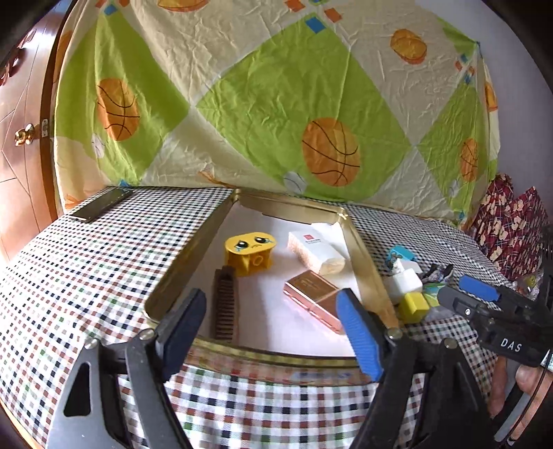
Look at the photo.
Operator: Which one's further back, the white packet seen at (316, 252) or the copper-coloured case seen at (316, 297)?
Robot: the white packet
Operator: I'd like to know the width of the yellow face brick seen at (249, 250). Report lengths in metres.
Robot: 0.055 metres
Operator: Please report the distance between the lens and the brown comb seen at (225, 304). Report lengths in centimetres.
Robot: 17.4 centimetres
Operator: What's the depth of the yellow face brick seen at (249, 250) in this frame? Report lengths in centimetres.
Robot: 22.7 centimetres
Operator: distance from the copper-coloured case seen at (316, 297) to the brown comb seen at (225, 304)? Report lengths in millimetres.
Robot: 86 millimetres
